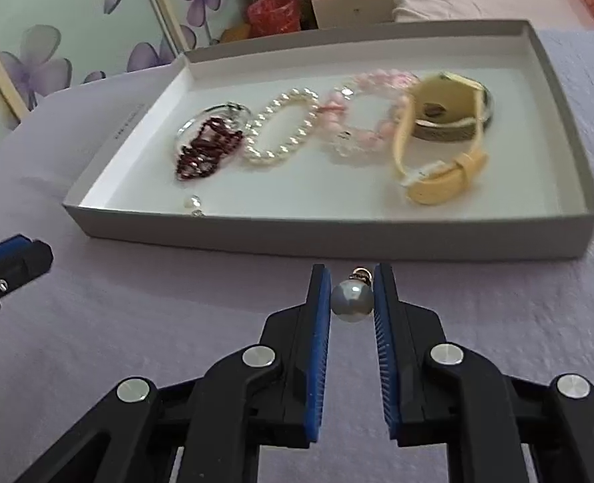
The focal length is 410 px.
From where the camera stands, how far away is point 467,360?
73 millimetres

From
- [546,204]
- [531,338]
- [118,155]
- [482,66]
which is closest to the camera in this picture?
[531,338]

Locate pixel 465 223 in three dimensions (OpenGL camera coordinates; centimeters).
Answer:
(7.0, 0.6, -16.3)

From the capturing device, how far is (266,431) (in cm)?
6.9

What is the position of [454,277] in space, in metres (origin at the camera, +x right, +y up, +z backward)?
(0.074, -0.019, -0.186)

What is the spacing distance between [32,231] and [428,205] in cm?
33.1

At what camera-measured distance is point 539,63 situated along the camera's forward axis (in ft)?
0.764

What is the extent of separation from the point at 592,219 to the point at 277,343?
0.143 meters

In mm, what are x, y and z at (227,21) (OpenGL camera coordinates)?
(-380, 1092, -1853)

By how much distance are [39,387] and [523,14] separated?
122.6 centimetres

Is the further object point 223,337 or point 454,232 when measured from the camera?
point 223,337

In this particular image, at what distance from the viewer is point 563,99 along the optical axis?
0.190 meters

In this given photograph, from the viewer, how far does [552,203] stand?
0.619 ft

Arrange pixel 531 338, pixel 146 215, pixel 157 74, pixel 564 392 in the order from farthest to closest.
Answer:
pixel 157 74
pixel 146 215
pixel 531 338
pixel 564 392

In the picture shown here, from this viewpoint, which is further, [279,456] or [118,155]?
[118,155]

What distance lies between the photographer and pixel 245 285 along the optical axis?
221mm

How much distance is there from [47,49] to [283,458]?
1269 mm

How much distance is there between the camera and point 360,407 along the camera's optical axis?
164 mm

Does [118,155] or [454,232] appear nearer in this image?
[454,232]

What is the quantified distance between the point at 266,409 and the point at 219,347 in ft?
0.450

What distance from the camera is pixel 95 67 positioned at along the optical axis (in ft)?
3.827

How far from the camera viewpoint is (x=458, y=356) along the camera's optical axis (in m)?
0.074

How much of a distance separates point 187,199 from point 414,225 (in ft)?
0.511
